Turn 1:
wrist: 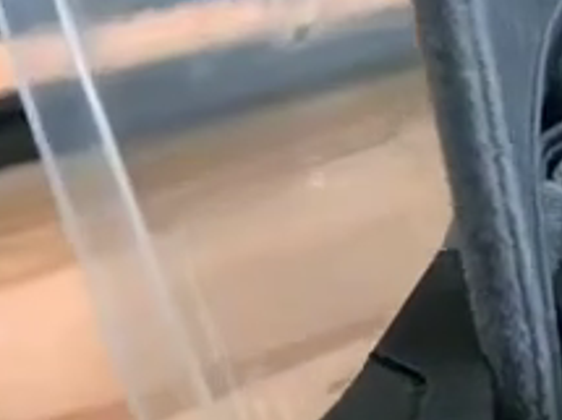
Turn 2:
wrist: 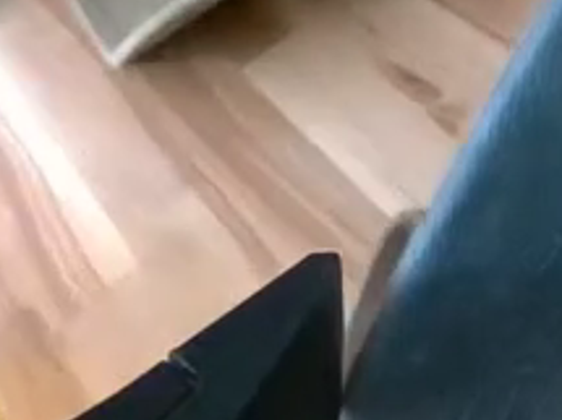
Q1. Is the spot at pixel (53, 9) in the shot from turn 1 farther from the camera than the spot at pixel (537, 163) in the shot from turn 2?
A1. yes

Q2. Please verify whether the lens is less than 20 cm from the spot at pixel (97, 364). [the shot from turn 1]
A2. no

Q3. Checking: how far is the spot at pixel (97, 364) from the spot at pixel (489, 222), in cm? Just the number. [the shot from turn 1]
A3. 24.5

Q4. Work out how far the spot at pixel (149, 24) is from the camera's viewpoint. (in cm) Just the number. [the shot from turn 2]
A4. 40.3

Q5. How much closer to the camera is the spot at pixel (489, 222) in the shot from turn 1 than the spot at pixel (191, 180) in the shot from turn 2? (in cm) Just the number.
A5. 32.6

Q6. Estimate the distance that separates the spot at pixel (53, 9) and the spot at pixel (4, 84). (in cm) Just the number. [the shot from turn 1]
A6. 13.8

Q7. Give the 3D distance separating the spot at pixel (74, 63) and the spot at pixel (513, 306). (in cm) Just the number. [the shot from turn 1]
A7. 11.5

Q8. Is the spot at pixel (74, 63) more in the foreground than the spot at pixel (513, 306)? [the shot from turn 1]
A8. no

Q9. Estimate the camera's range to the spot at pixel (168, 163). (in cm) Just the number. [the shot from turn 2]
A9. 41.3

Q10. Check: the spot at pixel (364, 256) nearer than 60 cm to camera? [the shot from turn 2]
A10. yes

